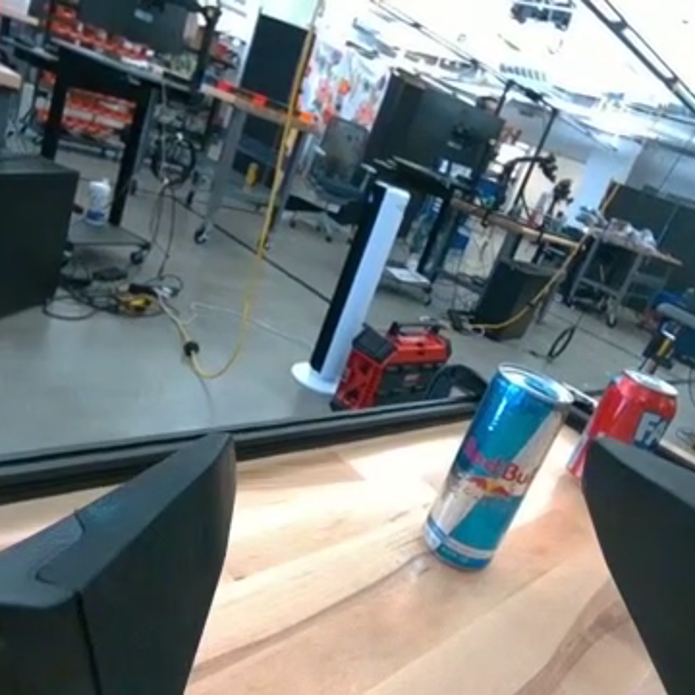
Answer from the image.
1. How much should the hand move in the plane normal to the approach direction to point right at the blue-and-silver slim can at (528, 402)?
Right by 9.4 cm, then down by 10.1 cm
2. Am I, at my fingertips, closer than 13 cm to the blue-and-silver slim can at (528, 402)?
No
